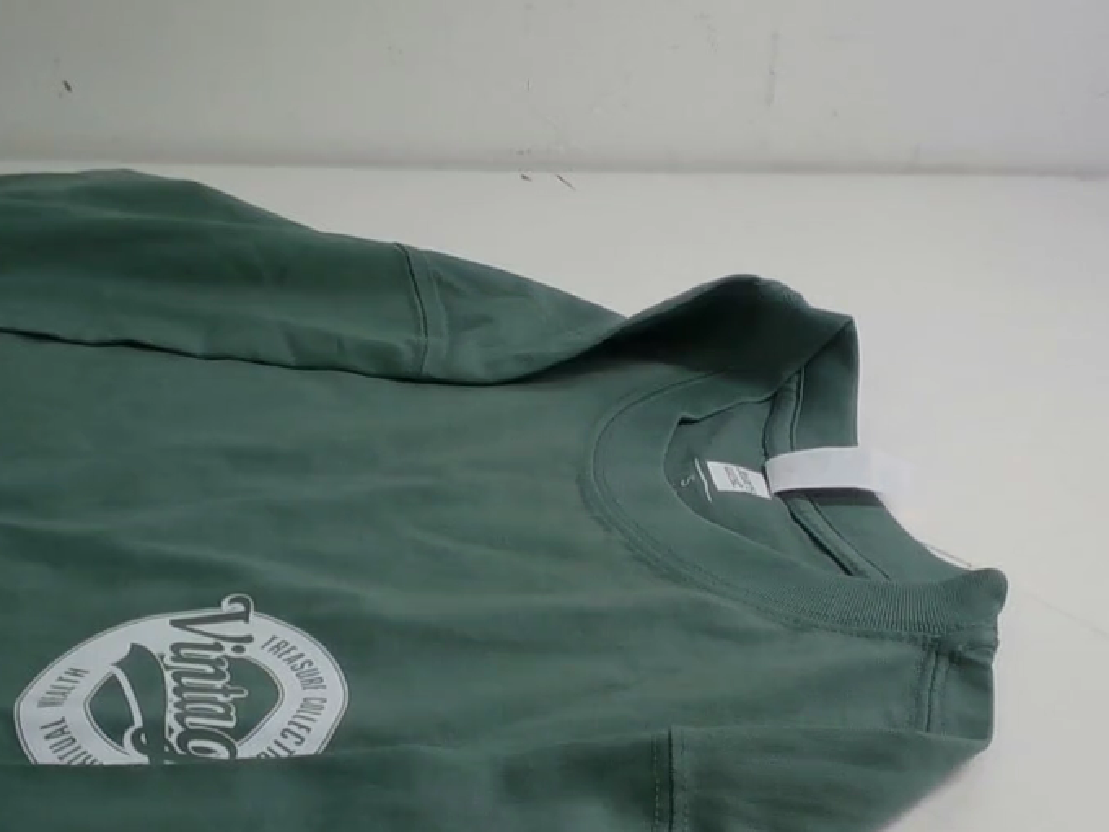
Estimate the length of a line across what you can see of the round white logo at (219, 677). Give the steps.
Physical size ~ 8.1 cm
Edges: (28, 687), (339, 672)
Size in the image = sqrt((339 - 28)**2 + (687 - 672)**2) = 311 px
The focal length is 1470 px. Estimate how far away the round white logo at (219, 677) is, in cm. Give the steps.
Distance = focal length * physical size / size in the image = 1470 * 8.1 / 311 = 38.3 cm
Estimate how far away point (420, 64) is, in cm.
73.0
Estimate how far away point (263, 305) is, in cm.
59.8
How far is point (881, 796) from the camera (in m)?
0.360
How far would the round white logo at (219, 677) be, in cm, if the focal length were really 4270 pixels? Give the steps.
Distance = focal length * physical size / size in the image = 4270 * 8.1 / 311 = 111.2 cm
